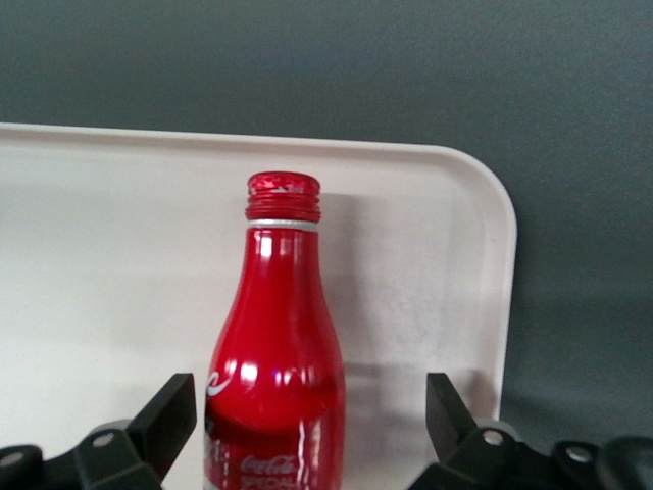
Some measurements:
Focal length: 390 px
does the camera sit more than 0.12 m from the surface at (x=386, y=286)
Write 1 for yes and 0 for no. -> 1
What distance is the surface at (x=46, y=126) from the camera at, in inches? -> Looks like 7.9 in.
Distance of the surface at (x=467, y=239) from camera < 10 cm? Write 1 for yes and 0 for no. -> 0
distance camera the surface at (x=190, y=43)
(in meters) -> Roughly 0.200 m from the viewpoint.
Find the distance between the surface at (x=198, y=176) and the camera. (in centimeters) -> I'd say 19.4 cm.
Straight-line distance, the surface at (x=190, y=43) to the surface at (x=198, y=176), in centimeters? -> roughly 7.0 cm
